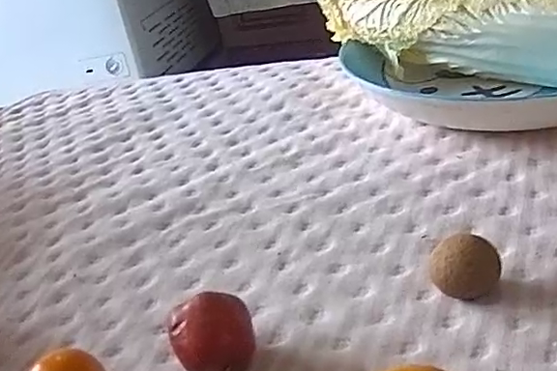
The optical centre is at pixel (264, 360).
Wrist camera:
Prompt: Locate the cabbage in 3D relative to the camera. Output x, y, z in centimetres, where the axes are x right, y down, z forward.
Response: [10.4, -15.0, 35.9]

